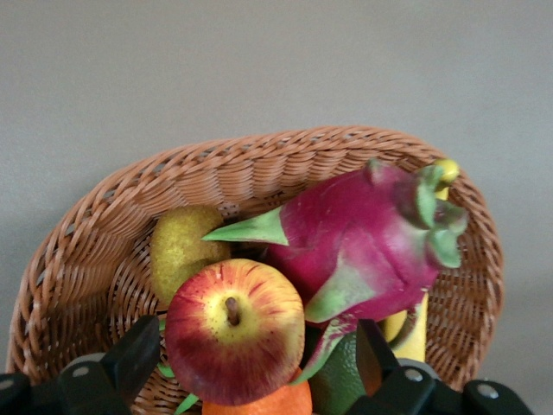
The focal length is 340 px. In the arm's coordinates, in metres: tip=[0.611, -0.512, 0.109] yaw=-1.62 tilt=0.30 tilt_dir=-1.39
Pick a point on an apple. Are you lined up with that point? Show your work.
Apple: at (235, 326)
Where the gripper would land: (258, 337)
Gap right in the image ≈ -0.011 m
Gap up in the image ≈ 0.009 m
Image right, in the arm's axes = (cos(yaw), sin(yaw)) = (cos(-1.62), sin(-1.62)) = (-0.049, -0.999)
Image up, in the arm's axes = (-sin(yaw), cos(yaw)) = (0.999, -0.049)
Move = gap right * image right + gap up * image up = -0.011 * (-0.049, -0.999) + 0.009 * (0.999, -0.049) = (0.010, 0.011) m
Target = tip + move = (0.611, -0.512) + (0.010, 0.011) = (0.621, -0.501) m
Distance to move = sqrt(0.010^2 + 0.011^2) = 0.015 m
Lined up (within 0.02 m)? 0.015 < 0.02, so yes
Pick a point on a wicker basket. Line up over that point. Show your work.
Wicker basket: at (85, 290)
Where the gripper would land: (258, 337)
Gap right in the image ≈ -0.094 m
Gap up in the image ≈ 0.014 m
Image right, in the arm's axes = (cos(yaw), sin(yaw)) = (cos(-1.62), sin(-1.62)) = (-0.049, -0.999)
Image up, in the arm's axes = (-sin(yaw), cos(yaw)) = (0.999, -0.049)
Move = gap right * image right + gap up * image up = -0.094 * (-0.049, -0.999) + 0.014 * (0.999, -0.049) = (0.019, 0.093) m
Target = tip + move = (0.611, -0.512) + (0.019, 0.093) = (0.630, -0.419) m
Distance to move = sqrt(0.019^2 + 0.093^2) = 0.095 m
Lined up before the move (within 0.02 m)? 0.095 >= 0.02, so no
